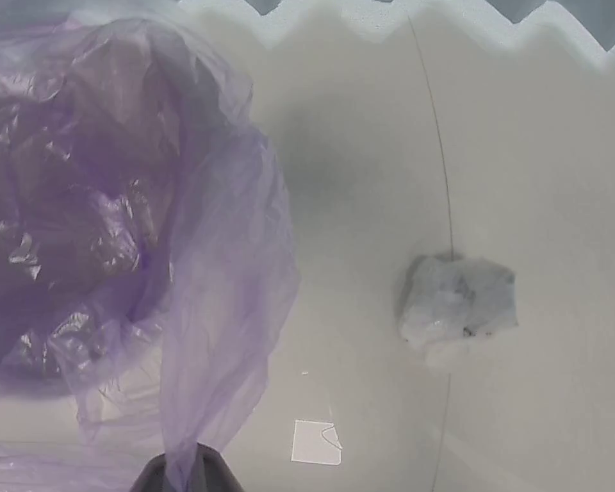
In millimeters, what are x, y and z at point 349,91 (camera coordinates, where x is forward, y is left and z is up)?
(422, -61, 193)

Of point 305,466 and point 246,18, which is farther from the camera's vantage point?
point 246,18

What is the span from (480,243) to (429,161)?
0.11m

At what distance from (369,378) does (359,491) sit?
12.3 centimetres

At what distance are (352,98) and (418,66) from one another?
0.364 ft

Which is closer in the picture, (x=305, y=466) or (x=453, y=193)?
(x=305, y=466)

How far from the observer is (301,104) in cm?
41.4

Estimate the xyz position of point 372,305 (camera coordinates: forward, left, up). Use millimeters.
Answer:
(360, -70, -61)

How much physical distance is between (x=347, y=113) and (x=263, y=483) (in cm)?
43.6

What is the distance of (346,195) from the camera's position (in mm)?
389

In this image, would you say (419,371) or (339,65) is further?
(339,65)

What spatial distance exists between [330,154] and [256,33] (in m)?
0.22

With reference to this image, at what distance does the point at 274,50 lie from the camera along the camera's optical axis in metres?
0.43

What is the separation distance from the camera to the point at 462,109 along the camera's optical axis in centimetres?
42.4

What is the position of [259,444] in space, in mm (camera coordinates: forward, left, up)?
(313, 40, -207)

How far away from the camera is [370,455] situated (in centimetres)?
31.9

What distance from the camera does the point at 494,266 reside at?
0.31 metres

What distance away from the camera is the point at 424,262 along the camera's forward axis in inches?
14.40

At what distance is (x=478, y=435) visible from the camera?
1.089ft

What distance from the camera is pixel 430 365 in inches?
12.94

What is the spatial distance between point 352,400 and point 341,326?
7.8 cm
